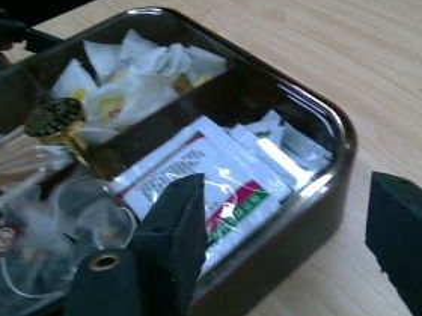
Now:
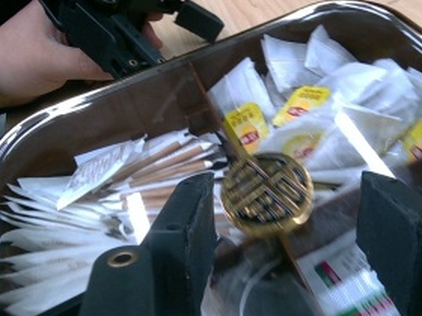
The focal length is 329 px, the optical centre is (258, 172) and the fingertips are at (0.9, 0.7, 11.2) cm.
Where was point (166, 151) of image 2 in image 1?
[13, 136]
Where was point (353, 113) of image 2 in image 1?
[143, 77]
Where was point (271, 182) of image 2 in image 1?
[59, 113]
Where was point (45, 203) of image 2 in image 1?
out of view
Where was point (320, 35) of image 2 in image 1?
[132, 36]
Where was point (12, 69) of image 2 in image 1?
out of view
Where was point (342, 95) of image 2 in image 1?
[136, 68]
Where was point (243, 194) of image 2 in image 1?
[39, 123]
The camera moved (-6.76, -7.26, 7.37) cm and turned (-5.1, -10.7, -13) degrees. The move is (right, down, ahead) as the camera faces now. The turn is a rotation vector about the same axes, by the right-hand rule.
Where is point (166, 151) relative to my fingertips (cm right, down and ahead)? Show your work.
Match in image 1: (13, 136)
Lens distortion: small
With the camera's turn undone = (13, 136) rotated by (5.1, 10.7, 13) degrees = (109, 68)
Disparity in y = 68 - 151 = -83 px
Pixels from centre = 68 - 172 = -104 px
Depth = (focal length × move down - pixels from centre × move ahead) / disparity = (329 × (-7.26) - (-104) × 7.37) / (-83) = (-2388.54 - (-766.48)) / (-83) = -1622.06 / (-83) = 19.5 cm
Right of the camera = (x - centre x) × depth / focal length = (166 - 258) × 19.5 / 329 = -5.5 cm
Down from the camera = (y - centre y) × depth / focal length = (151 - 172) × 19.5 / 329 = -1.2 cm
From the fingertips = (right, down, depth) - fingertips = (-5.5, -1.2, 19.5) - (0.9, 0.7, 11.2) = (-6.4, -1.9, 8.3) cm
Between the fingers? no
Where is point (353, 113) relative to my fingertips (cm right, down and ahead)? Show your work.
Match in image 1: (143, 77)
Lens distortion: small
With the camera's turn undone = (143, 77) rotated by (5.1, 10.7, 13) degrees = (232, 32)
Disparity in x = 232 - 353 = -121 px
Pixels from centre = 232 - 258 = -26 px
Depth = (focal length × move right - pixels from centre × move ahead) / disparity = (329 × (-6.76) - (-26) × 7.37) / (-121) = (-2224.04 - (-191.62)) / (-121) = -2032.42 / (-121) = 16.8 cm
Right of the camera = (x - centre x) × depth / focal length = (353 - 258) × 16.8 / 329 = 4.9 cm
Down from the camera = (y - centre y) × depth / focal length = (113 - 172) × 16.8 / 329 = -3.0 cm
From the fingertips = (right, down, depth) - fingertips = (4.9, -3.0, 16.8) - (0.9, 0.7, 11.2) = (4.0, -3.7, 5.6) cm
Between the fingers? no
